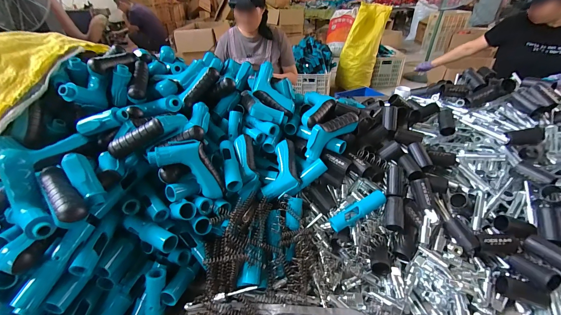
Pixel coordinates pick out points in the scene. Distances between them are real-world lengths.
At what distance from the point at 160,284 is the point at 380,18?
8.684 feet

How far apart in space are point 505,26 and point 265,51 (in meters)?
1.26

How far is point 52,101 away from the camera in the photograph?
48.2 cm

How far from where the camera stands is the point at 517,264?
1.485ft

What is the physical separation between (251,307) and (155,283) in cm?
15.9

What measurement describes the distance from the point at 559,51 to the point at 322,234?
5.285 ft

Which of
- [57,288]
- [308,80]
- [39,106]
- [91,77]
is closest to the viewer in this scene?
[57,288]

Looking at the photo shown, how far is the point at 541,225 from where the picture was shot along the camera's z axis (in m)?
0.48

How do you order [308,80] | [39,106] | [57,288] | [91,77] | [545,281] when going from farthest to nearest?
[308,80] → [91,77] → [39,106] → [545,281] → [57,288]

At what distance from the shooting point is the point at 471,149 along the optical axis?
62.1 cm

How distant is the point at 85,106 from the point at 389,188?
0.63 metres

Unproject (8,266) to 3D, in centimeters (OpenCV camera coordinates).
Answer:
(-36.0, 14.4, 33.8)

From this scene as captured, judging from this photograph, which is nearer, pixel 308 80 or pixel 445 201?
pixel 445 201

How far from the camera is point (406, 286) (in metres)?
0.45

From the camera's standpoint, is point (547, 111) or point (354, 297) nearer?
point (354, 297)

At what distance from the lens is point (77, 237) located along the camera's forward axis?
1.274ft

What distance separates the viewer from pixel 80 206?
1.161 feet

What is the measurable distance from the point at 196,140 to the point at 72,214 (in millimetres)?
203

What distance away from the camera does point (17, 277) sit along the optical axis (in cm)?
35.2

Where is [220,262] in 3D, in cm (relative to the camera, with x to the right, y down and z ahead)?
(-10.1, 17.7, 43.1)

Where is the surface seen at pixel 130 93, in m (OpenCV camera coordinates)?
(-0.306, -0.132, 0.521)

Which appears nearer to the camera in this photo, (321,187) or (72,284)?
(72,284)

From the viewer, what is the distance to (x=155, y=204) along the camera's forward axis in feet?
1.44
